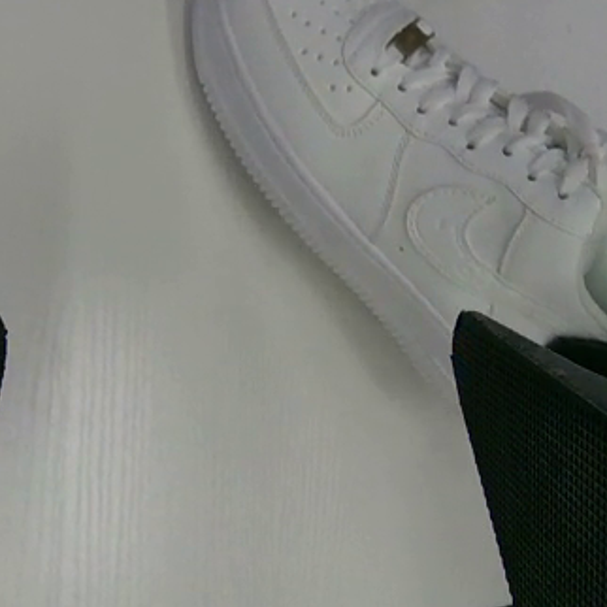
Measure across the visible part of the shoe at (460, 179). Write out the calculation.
Actual size ≈ 12.3 cm
Opposite edges: (347, 282), (555, 94)
Size in pixels = sqrt((555 - 347)^2 + (282 - 94)^2) = 280 px
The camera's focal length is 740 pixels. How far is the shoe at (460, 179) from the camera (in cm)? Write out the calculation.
Distance from the camera = focal length * actual size / size in pixels = 740 * 12.3 / 280 = 32.5 cm
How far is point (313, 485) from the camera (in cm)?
36.5
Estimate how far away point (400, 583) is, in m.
0.392
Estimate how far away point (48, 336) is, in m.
0.296
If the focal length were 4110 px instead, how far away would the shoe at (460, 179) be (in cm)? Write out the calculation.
Distance from the camera = focal length * actual size / size in pixels = 4110 * 12.3 / 280 = 180.5 cm
